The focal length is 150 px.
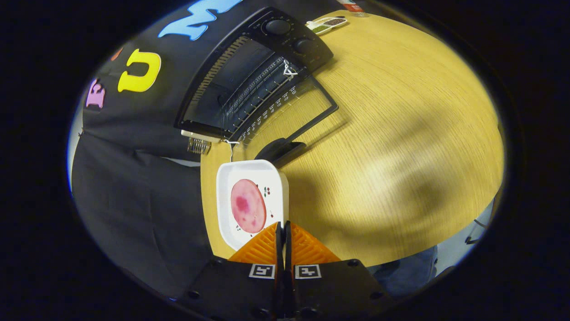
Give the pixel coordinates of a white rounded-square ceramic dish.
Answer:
(275, 179)

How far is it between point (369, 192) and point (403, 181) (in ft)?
0.150

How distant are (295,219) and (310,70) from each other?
29.9 cm

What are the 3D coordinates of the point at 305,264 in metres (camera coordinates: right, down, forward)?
(0.012, 0.074, 0.069)

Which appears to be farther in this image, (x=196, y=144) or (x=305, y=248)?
(x=196, y=144)

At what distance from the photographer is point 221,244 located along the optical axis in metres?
0.369

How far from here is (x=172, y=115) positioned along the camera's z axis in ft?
1.924

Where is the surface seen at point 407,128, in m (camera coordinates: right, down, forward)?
(0.148, -0.046, 0.126)

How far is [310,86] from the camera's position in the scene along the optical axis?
0.739ft

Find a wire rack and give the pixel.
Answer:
[254,95]

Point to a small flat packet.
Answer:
(327, 23)

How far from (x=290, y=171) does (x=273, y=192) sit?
0.082 metres

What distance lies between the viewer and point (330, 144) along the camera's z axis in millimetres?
198

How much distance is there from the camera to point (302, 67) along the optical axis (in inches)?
8.18

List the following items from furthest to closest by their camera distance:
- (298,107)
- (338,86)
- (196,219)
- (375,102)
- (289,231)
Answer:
(196,219) > (298,107) > (338,86) > (375,102) > (289,231)

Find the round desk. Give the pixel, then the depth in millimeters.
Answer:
(402, 134), 131 millimeters

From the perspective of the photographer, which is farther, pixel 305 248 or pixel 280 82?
pixel 280 82

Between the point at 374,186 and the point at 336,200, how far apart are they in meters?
0.055

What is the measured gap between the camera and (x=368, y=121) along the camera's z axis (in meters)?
0.165

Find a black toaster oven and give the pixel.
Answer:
[261,74]

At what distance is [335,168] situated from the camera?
18.7 centimetres

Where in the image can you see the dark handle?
(282, 149)

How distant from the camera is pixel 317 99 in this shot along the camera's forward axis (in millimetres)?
224
